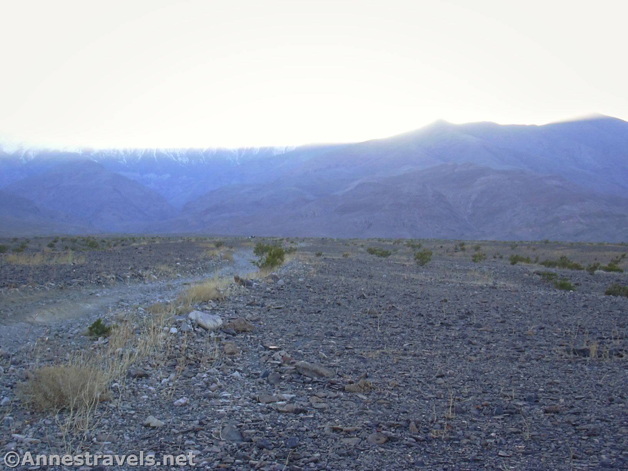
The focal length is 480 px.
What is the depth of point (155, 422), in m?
4.992
